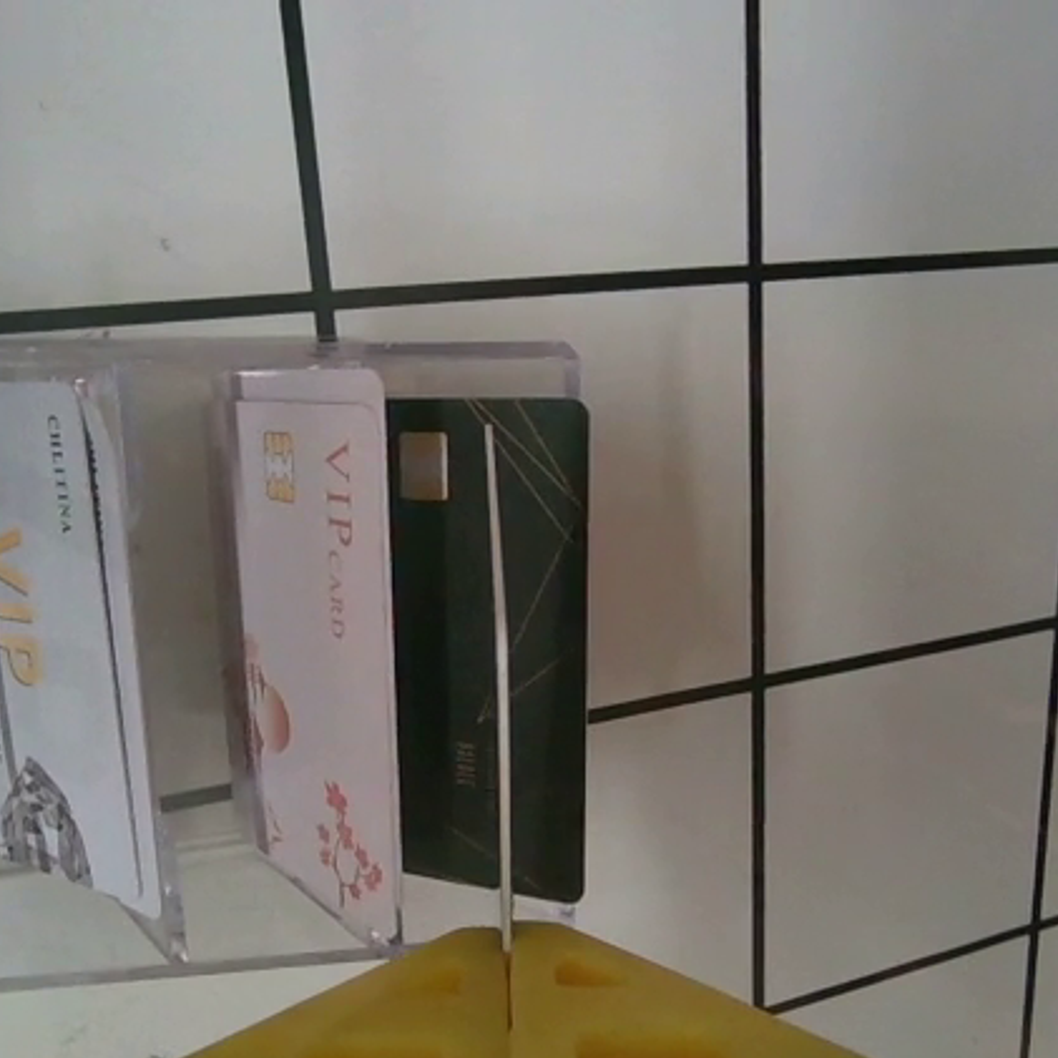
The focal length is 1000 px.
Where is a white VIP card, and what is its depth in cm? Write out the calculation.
Position in the image: (322, 654)
Opposite edges: (301, 373), (323, 906)
Span in the image = sqrt((323 - 301)^2 + (906 - 373)^2) = 533 px
Real span: about 9.1 cm
Distance = focal length * real span / span in the image = 1000 * 9.1 / 533 = 17.1 cm
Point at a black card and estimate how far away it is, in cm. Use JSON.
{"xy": [451, 654], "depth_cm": 16.8}
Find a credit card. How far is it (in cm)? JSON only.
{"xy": [498, 677], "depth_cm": 16.1}
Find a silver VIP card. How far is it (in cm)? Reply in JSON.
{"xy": [21, 632], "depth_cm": 16.4}
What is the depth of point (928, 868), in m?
0.288
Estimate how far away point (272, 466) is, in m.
0.161
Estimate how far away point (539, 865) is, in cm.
17.1
